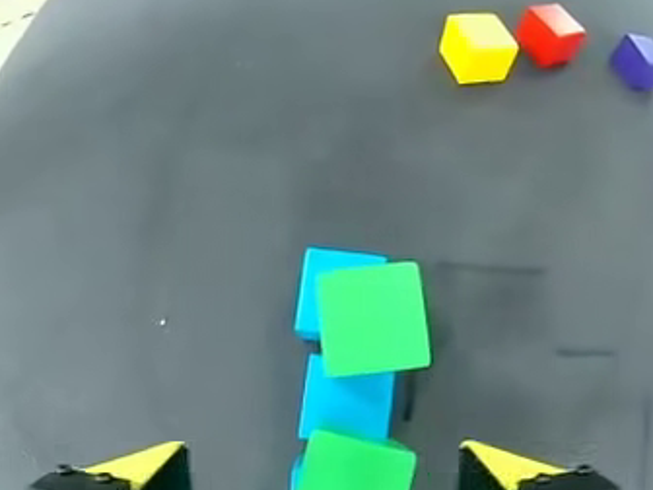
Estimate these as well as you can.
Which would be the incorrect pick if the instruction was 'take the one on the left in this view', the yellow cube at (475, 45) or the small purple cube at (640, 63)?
the small purple cube
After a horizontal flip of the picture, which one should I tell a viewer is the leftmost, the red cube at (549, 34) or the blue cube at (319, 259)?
the red cube
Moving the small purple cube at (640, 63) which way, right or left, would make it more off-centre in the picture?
right
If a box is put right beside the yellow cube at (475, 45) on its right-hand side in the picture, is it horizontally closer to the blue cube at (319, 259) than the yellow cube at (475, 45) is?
no
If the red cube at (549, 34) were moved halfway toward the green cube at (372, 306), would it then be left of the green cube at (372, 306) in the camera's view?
no
